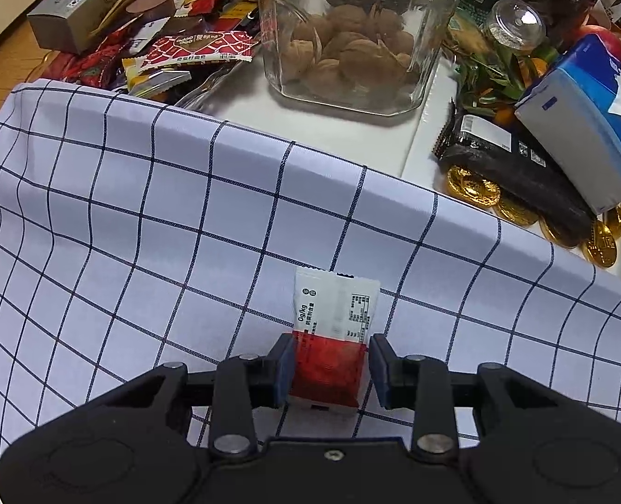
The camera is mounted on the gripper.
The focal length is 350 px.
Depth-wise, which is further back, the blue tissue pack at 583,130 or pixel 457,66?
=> pixel 457,66
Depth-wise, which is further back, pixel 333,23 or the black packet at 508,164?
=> the black packet at 508,164
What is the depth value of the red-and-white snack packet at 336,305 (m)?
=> 0.185 m
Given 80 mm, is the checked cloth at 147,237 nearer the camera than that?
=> no
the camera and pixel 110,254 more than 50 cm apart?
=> no
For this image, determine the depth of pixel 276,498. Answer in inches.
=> 1.8 in
